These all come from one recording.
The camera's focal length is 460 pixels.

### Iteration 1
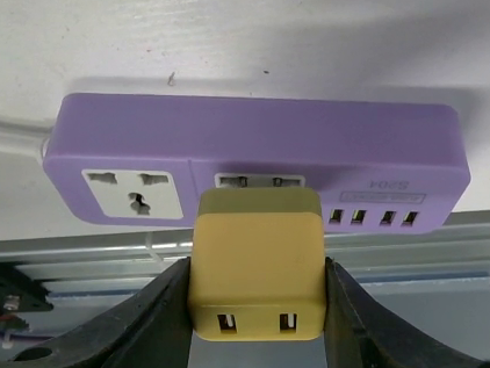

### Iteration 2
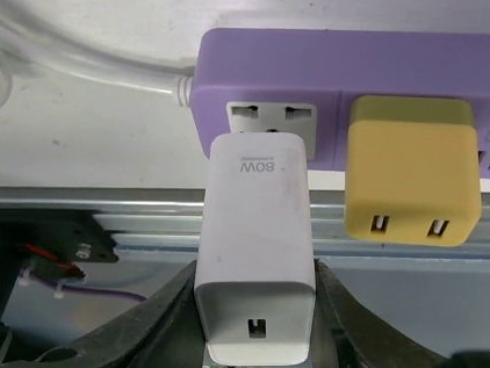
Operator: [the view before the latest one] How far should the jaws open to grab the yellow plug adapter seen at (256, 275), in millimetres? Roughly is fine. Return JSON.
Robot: {"value_mm": 40}
